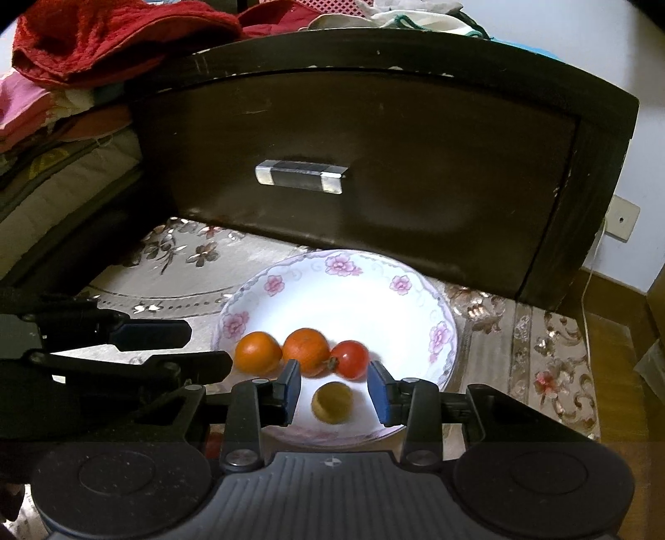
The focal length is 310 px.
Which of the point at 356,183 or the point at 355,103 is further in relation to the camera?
the point at 356,183

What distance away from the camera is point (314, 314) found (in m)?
0.268

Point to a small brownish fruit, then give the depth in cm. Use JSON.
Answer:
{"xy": [332, 402], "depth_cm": 18.6}

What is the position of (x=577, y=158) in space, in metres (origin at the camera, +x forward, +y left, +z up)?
(0.159, -0.180, 0.100)

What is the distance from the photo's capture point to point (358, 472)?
0.168 ft

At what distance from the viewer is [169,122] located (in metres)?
0.296

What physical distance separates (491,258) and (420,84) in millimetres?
162

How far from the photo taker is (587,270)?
0.545 metres

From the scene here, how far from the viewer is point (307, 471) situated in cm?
5.1

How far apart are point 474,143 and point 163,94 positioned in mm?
340

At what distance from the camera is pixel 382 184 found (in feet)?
0.837

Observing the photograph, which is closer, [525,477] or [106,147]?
[525,477]

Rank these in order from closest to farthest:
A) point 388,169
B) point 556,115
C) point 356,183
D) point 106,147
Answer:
point 556,115 < point 388,169 < point 356,183 < point 106,147

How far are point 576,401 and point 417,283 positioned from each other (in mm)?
178

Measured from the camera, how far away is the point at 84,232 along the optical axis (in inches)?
12.11

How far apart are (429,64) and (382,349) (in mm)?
221

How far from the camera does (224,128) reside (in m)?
0.276

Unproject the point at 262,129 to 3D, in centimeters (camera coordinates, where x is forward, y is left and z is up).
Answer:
(26.2, 7.0, 15.8)
